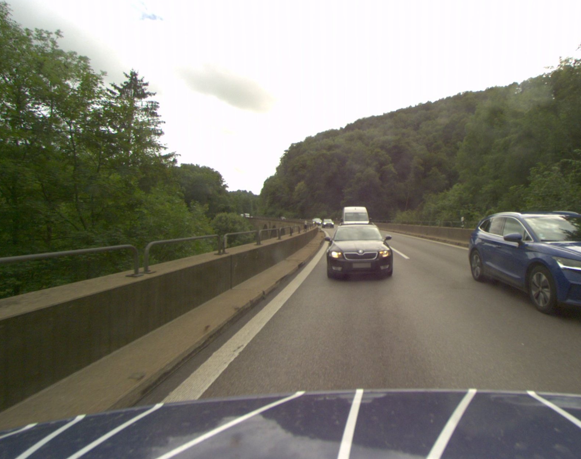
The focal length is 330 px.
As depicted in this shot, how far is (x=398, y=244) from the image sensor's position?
64.1 feet

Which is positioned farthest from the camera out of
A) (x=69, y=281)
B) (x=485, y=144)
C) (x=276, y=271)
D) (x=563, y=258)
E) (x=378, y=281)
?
(x=485, y=144)

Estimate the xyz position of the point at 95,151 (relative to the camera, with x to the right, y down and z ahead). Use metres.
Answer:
(-7.53, -3.15, 15.40)

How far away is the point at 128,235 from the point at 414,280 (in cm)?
1123

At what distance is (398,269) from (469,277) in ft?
8.45

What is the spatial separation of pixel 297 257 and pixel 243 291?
248 inches

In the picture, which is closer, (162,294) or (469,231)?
(162,294)

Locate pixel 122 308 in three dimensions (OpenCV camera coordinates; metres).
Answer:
(-1.78, 0.88, 4.22)

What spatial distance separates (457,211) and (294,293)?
3217cm

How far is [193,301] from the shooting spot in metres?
5.69

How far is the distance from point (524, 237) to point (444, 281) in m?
2.28

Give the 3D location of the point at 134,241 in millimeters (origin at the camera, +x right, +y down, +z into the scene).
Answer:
(-6505, 500, 16414)

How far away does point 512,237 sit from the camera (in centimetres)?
749

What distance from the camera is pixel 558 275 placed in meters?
5.31

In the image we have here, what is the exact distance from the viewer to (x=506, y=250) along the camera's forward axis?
5.93m

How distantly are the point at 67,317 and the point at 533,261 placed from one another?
676 centimetres

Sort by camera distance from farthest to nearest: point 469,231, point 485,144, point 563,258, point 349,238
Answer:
point 485,144 > point 349,238 > point 469,231 > point 563,258

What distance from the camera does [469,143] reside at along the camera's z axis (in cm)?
3636

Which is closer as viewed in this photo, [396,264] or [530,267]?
[530,267]

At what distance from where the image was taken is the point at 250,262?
27.4ft

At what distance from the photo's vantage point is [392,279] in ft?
29.0

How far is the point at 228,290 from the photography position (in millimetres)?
7007

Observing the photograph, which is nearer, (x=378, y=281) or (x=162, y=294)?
(x=162, y=294)
